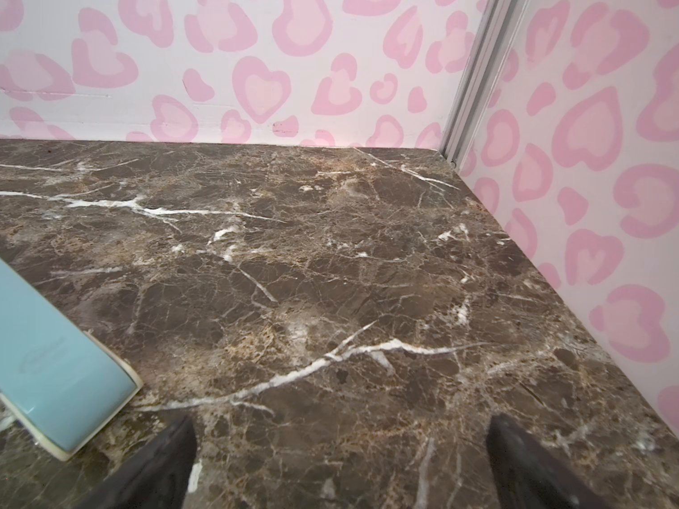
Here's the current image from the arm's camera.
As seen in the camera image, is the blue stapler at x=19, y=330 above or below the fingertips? Above
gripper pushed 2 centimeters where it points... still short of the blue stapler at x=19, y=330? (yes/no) Yes
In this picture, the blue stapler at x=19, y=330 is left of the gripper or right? Left
